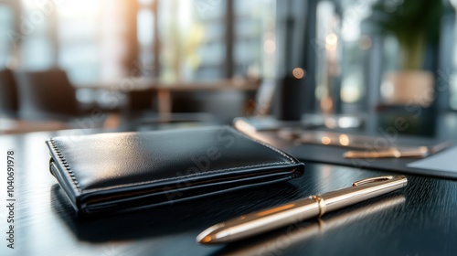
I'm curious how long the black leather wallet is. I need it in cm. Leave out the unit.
12.9
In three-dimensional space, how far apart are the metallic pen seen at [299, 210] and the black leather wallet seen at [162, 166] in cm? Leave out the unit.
7.5
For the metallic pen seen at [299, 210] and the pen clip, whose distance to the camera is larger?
pen clip
